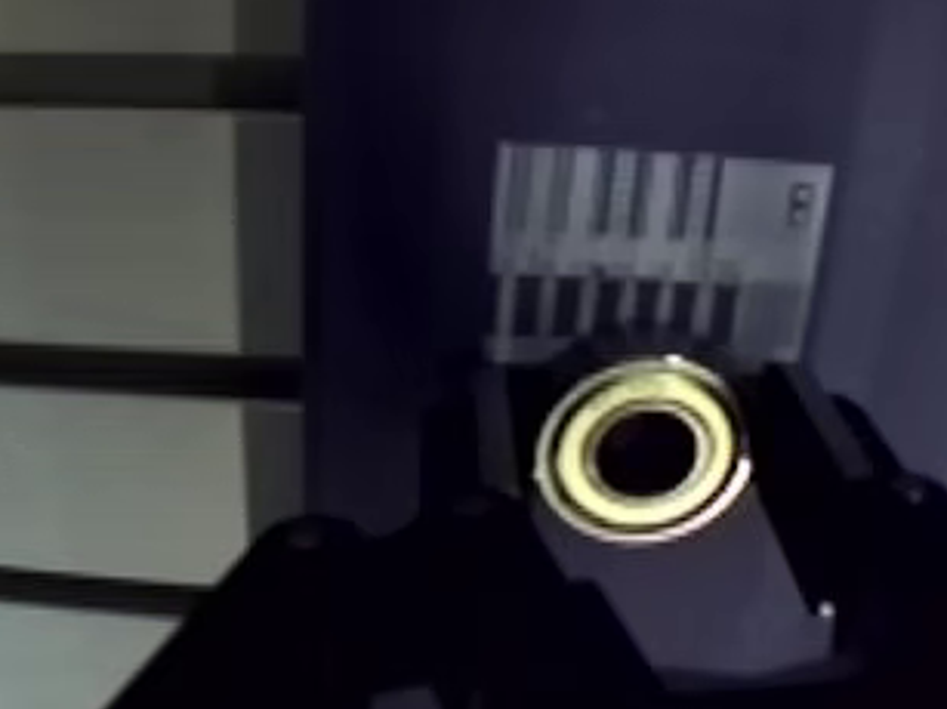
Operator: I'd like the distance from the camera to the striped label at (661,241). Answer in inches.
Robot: 6.8 inches
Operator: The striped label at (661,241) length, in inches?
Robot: 2.0 inches
